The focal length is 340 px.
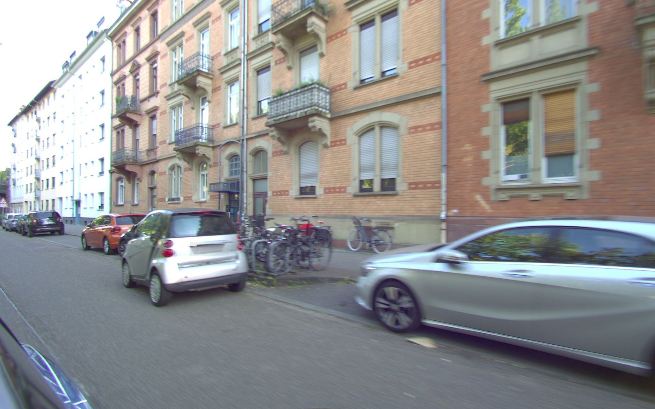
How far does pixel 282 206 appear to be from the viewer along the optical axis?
46.1 ft

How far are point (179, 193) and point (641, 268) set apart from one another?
21422mm

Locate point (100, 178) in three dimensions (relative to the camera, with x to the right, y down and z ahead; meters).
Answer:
(-19.53, -2.18, 29.97)

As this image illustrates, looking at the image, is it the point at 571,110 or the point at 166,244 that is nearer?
the point at 166,244

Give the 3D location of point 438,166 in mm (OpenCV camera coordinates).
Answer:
(3288, -1028, 9676)

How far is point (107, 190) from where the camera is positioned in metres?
28.6

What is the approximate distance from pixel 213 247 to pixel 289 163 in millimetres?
8387

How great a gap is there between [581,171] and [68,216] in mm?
44955

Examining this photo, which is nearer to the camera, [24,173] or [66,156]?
[66,156]

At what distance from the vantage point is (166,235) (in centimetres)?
527

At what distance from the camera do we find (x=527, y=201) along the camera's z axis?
26.7ft

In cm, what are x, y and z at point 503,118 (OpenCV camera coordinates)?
(468, -214, 879)

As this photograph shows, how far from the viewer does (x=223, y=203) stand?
1702 centimetres

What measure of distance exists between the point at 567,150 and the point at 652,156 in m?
1.43

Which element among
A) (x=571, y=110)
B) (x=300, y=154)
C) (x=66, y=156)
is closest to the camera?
(x=571, y=110)

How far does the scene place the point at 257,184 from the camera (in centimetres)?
1572

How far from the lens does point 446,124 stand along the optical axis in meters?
9.44

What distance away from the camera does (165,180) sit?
70.6 ft

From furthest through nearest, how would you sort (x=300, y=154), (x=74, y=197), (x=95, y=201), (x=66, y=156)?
(x=66, y=156) → (x=74, y=197) → (x=95, y=201) → (x=300, y=154)

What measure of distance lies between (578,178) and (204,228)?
8.11m

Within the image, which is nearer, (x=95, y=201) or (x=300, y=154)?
(x=300, y=154)

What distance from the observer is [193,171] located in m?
19.1

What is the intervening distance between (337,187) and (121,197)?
2331 centimetres
